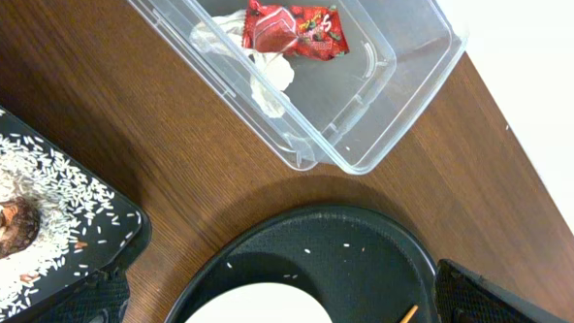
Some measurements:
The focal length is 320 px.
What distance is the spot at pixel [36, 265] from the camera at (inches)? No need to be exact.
Depth: 10 inches.
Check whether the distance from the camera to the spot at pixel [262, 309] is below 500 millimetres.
Yep.
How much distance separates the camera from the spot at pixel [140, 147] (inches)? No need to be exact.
I'd estimate 11 inches.
